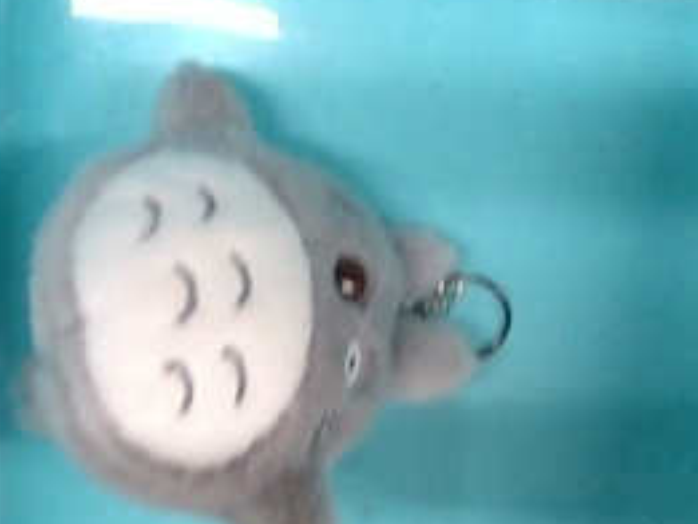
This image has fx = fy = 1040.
**Question:** Is the point at <538, 110> nearer the camera than the point at <193, 225>, or is it the reverse?
**Answer:** the point at <193, 225>

**Question:** How much is the distance from the point at <193, 225> to the point at <421, 519>?
**Answer:** approximately 129 mm

**Question:** Tell me how far into the scene the point at <135, 247> sits, measured from the camera.
**Answer:** approximately 217 mm

**Question:** Give me the depth of the point at <399, 94>.
**Answer:** approximately 278 mm

**Question:** What's the depth to the point at <421, 519>?
**Answer:** approximately 302 mm

